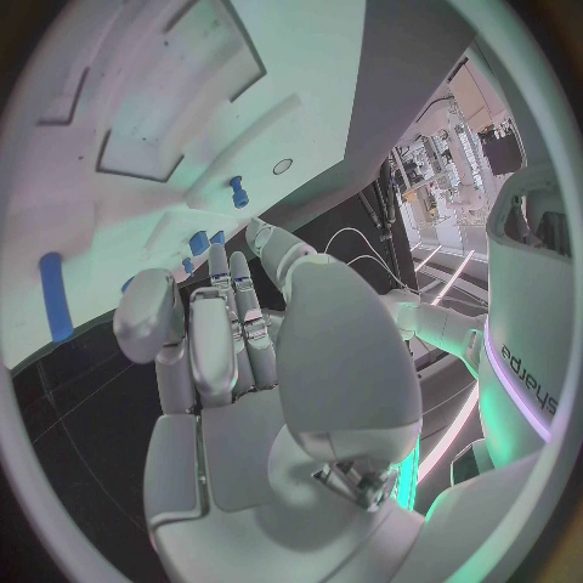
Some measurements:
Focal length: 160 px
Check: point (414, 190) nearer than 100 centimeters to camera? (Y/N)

N.

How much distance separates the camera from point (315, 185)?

Estimated at 27.4 centimeters.

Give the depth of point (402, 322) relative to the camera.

About 37.8 centimeters.

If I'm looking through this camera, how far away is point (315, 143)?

I'd say 14.5 centimeters.

